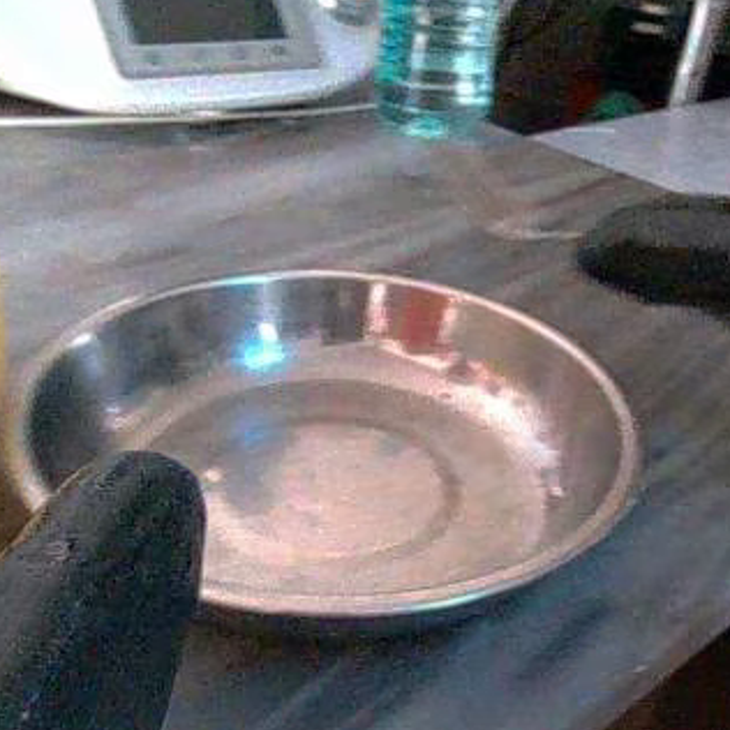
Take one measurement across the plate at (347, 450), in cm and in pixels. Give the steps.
Real size: about 15.1 cm
Edge pixels: (24, 450), (636, 450)
Size in the image = 636 - 24 = 612 px
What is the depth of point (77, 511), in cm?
8.4
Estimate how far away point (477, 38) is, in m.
0.557
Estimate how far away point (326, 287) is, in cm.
30.9
